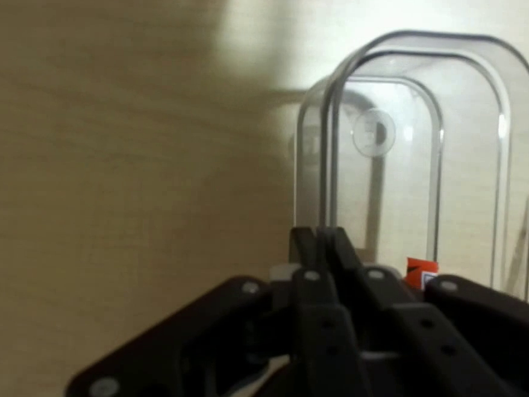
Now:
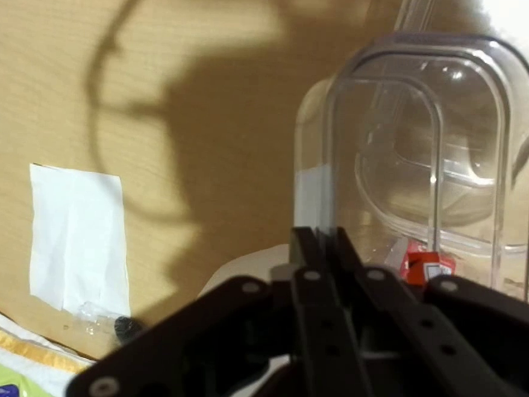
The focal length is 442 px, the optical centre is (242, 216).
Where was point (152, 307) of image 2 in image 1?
out of view
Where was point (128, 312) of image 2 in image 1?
out of view
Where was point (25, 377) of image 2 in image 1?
out of view
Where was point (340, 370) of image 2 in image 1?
on the gripper
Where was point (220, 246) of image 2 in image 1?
out of view
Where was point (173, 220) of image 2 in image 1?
out of view
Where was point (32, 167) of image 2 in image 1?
out of view
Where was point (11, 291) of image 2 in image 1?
out of view
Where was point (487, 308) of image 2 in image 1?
on the gripper
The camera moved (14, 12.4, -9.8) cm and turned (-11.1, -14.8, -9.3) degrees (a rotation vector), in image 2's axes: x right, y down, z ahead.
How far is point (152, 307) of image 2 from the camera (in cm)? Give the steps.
In image 1: out of view, so can't triangulate
Depth ≈ 45.3 cm
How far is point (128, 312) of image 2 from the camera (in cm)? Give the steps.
In image 1: out of view, so can't triangulate
Depth ≈ 46.5 cm
